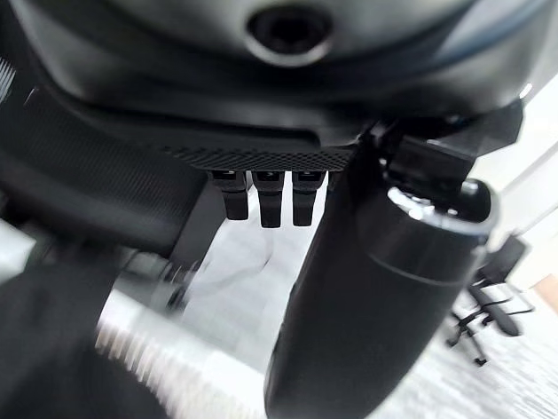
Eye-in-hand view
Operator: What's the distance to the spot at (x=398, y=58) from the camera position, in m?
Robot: About 0.045m.
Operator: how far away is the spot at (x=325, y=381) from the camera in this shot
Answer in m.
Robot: About 0.077m.
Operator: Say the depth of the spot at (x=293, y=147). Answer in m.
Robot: About 0.068m.
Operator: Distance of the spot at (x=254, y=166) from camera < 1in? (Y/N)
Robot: N.
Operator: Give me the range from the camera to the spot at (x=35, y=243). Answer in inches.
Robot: About 9.6in.
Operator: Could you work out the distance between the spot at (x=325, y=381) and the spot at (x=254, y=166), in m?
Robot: About 0.071m.
